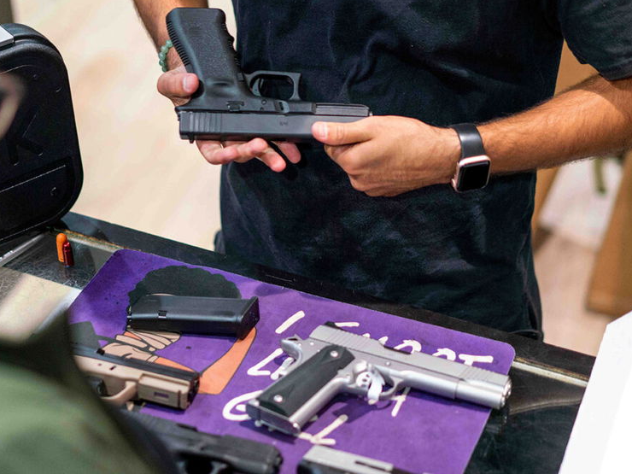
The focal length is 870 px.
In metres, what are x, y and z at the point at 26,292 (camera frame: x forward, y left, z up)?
(1.26, 0.43, -0.08)

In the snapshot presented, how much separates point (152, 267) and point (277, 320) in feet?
0.73

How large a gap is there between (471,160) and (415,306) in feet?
0.87

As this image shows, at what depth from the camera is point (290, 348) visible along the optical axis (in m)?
1.13

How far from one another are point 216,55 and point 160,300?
39 cm

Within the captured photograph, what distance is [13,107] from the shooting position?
0.65 meters

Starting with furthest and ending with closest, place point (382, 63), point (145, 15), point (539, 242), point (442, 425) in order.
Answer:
point (539, 242)
point (145, 15)
point (382, 63)
point (442, 425)

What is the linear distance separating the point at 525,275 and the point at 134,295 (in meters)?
0.66

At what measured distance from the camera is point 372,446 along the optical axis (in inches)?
40.2

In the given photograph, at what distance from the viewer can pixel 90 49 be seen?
384cm

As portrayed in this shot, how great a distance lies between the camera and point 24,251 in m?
1.34

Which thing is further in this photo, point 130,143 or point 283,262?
point 130,143

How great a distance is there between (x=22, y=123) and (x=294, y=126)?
41 cm

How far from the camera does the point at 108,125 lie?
345 centimetres

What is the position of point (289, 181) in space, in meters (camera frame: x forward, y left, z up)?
(1.38, 0.04, 0.09)

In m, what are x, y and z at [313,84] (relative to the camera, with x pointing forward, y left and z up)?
(1.33, 0.00, 0.23)

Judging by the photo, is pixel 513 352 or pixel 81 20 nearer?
pixel 513 352

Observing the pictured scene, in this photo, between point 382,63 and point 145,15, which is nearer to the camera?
point 382,63

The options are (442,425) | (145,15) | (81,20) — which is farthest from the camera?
(81,20)

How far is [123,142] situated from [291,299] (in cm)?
232

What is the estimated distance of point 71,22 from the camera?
13.0 ft

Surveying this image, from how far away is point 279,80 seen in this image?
1331 millimetres

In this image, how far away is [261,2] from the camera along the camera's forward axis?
1.32 meters
